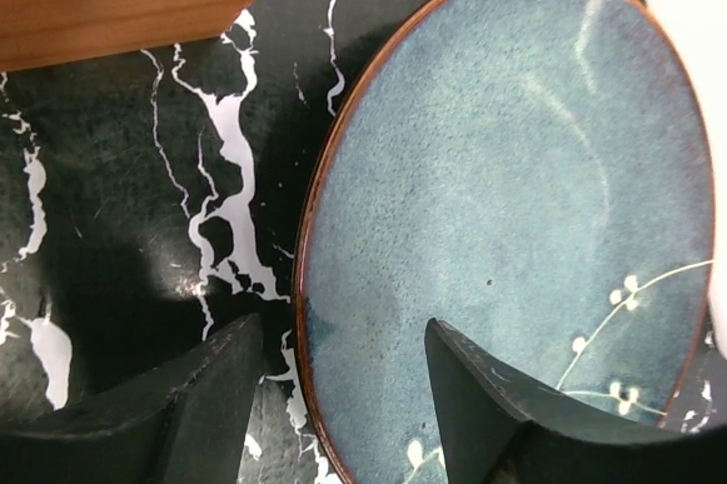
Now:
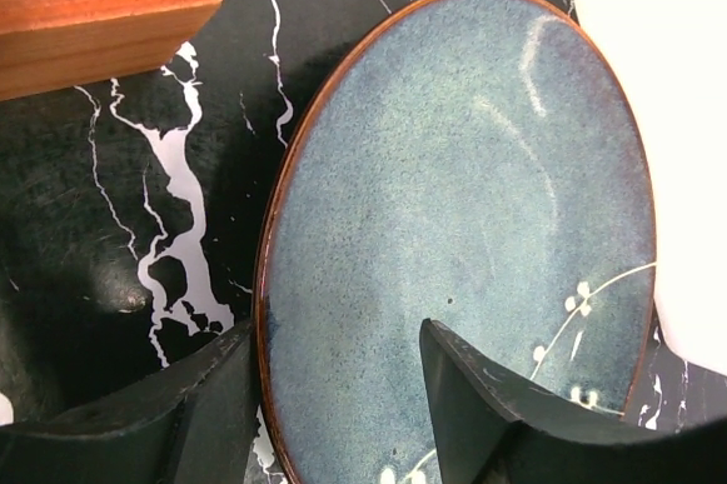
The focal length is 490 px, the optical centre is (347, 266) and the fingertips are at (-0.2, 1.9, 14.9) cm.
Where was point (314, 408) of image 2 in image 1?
[347, 372]
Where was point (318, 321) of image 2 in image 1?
[356, 288]
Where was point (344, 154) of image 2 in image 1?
[392, 126]
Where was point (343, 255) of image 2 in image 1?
[385, 227]
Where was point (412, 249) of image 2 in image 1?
[454, 227]
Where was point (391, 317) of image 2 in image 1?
[428, 292]
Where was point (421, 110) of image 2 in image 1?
[471, 88]
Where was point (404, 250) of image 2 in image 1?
[446, 228]
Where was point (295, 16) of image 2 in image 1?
out of view
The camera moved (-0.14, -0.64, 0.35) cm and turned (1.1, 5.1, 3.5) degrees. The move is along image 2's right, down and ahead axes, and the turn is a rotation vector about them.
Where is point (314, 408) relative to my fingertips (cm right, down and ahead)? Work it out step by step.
In image 1: (347, 372)
Lens distortion: small
Without the rotation = (347, 372) rotated by (-1.1, -5.1, -3.5) degrees = (310, 383)
Shift in y = 383 - 408 = -25 px
Pixels from centre = 383 - 266 = 117 px
Depth = (focal length * move down - pixels from centre * move ahead) / shift = (490 * (-0.64) - 117 * 0.35) / (-25) = (-313.6 - 40.95) / (-25) = -354.55 / (-25) = 14.2 cm
Right of the camera = (x - centre x) * depth / focal length = (314 - 347) * 14.2 / 490 = -1.0 cm
Down from the camera = (y - centre y) * depth / focal length = (408 - 266) * 14.2 / 490 = 4.1 cm
Offset = (right, down, depth) - fingertips = (-1.0, 4.1, 14.2) - (-0.2, 1.9, 14.9) = (-0.8, 2.2, -0.7) cm
Between the fingers? yes
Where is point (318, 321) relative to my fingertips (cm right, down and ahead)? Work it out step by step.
In image 1: (356, 288)
Lens distortion: small
Without the rotation = (356, 288) rotated by (-1.1, -5.1, -3.5) degrees = (314, 298)
Shift in y = 298 - 321 = -23 px
Pixels from centre = 298 - 266 = 32 px
Depth = (focal length * move down - pixels from centre * move ahead) / shift = (490 * (-0.64) - 32 * 0.35) / (-23) = (-313.6 - 11.2) / (-23) = -324.8 / (-23) = 14.1 cm
Right of the camera = (x - centre x) * depth / focal length = (318 - 347) * 14.1 / 490 = -0.8 cm
Down from the camera = (y - centre y) * depth / focal length = (321 - 266) * 14.1 / 490 = 1.6 cm
Offset = (right, down, depth) - fingertips = (-0.8, 1.6, 14.1) - (-0.2, 1.9, 14.9) = (-0.6, -0.3, -0.8) cm
Between the fingers? yes
